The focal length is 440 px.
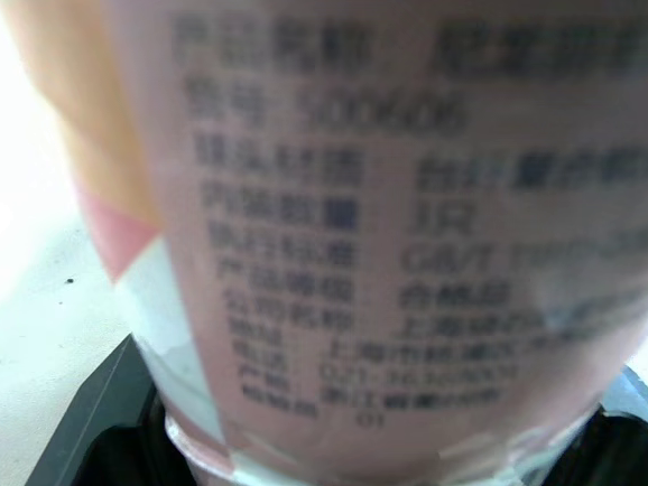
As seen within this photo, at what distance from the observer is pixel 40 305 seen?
0.381 ft

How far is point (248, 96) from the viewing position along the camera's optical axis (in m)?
0.04

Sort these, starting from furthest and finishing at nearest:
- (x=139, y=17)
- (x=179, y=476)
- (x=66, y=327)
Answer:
(x=66, y=327) → (x=179, y=476) → (x=139, y=17)

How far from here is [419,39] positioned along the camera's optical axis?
0.120 feet

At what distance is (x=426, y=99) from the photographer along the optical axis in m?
0.04

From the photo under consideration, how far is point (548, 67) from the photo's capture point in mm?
38

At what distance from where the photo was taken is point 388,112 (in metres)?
0.04

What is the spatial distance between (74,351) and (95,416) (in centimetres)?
5.8

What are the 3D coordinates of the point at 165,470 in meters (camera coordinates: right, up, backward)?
(-0.024, -0.034, -0.064)

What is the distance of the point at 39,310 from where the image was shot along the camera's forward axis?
11.5 cm

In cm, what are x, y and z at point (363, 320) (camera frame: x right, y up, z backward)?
(0.4, -0.8, -4.8)

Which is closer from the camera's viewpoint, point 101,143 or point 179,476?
point 101,143

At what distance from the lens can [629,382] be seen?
0.06 m

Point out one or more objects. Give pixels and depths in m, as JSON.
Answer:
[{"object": "printed label", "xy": [404, 234], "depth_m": 0.043}]

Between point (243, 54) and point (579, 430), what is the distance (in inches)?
2.56

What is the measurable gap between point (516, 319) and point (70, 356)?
105mm

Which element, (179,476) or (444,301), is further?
(179,476)
